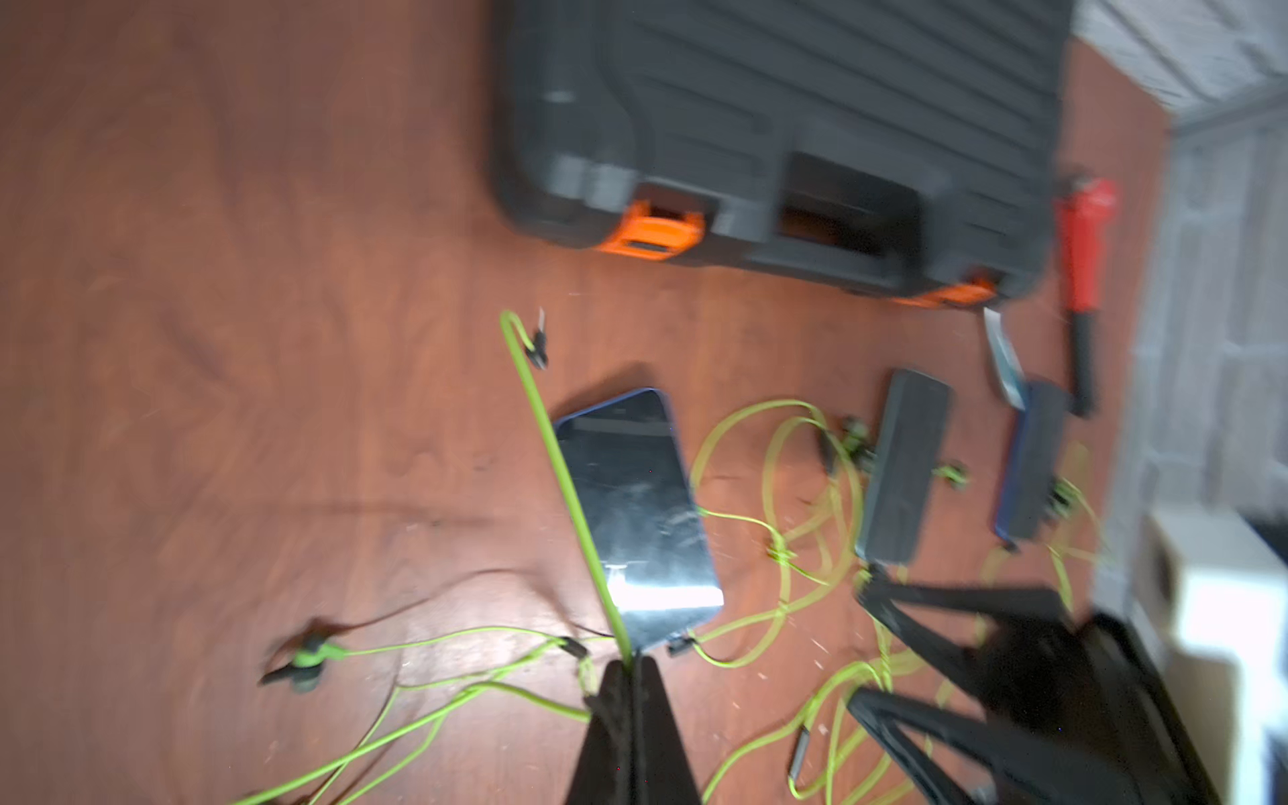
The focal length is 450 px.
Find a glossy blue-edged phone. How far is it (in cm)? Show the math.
Pixel: (619, 445)
Edges: (605, 403), (683, 630)
Apparent size = √((683 − 605)² + (630 − 403)²) = 240 px
Actual size ≈ 14.7 cm
Distance from the camera = focal length × actual size / apparent size = 450 × 14.7 / 240 = 27.6 cm
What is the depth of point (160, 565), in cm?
19.5
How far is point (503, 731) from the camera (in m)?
0.262
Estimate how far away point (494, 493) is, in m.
0.249
